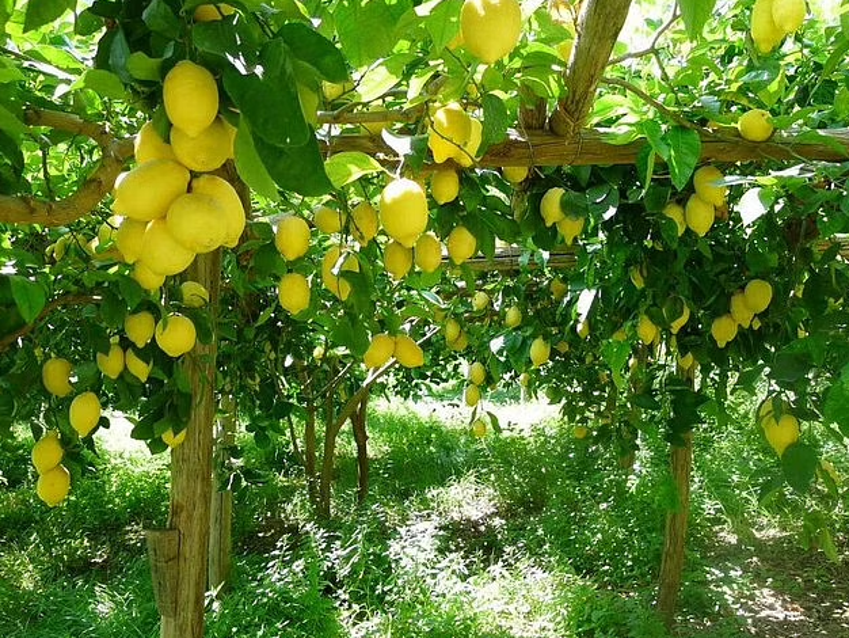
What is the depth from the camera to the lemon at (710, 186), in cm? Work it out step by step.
Edges: (711, 165), (711, 204)
True size across the line of sight ≈ 8.8 cm
Size in pixels = 204 - 165 = 39 px
Focal length ≈ 720 px
Depth = focal length · true size / size in pixels = 720 · 8.8 / 39 = 162.5 cm
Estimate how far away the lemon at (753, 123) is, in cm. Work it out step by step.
Edges: (737, 125), (773, 125)
True size across the line of sight ≈ 7.3 cm
Size in pixels = 773 - 737 = 36 px
Depth = focal length · true size / size in pixels = 720 · 7.3 / 36 = 146.0 cm
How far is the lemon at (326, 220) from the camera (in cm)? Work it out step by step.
Edges: (313, 220), (343, 220)
True size across the line of sight ≈ 5.3 cm
Size in pixels = 343 - 313 = 30 px
Depth = focal length · true size / size in pixels = 720 · 5.3 / 30 = 127.2 cm
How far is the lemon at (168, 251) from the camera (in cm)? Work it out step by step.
Edges: (147, 225), (186, 269)
True size across the line of sight ≈ 4.8 cm
Size in pixels = √((186 - 147)² + (269 - 225)²) = 59 px
Depth = focal length · true size / size in pixels = 720 · 4.8 / 59 = 58.6 cm
